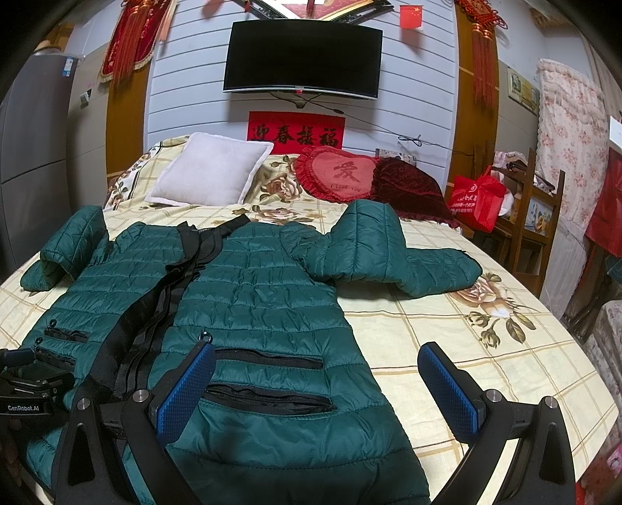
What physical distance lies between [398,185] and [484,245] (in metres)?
0.56

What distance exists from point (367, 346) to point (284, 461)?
0.563ft

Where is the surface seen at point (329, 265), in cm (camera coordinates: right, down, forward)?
(2.1, -1.4, 32.9)

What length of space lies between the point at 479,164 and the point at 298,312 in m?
1.46

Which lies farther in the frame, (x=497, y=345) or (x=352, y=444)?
(x=497, y=345)

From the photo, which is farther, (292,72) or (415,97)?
(415,97)

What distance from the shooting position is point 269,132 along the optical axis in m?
1.05

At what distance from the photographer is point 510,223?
2.861 ft

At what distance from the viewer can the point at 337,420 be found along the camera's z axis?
0.16m

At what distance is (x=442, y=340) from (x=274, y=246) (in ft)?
1.04

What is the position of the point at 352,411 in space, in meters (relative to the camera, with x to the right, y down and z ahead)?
(0.031, 0.107, 0.167)

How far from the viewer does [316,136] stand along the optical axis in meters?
1.08

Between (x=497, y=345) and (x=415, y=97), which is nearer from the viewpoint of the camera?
(x=497, y=345)

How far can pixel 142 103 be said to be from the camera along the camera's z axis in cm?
82.3

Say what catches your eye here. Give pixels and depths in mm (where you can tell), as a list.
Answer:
- white pillow [210, 171]: 780 mm
- cream checked floral sheet [446, 349]
- dark red cushion [408, 190]: 1103 mm
- TV [303, 58]
- red bag [478, 202]: 950 mm
- red heart cushion [338, 175]: 1055 mm

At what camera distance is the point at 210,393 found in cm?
16.4

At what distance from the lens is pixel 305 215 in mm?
713

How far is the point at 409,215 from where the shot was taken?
0.96 meters
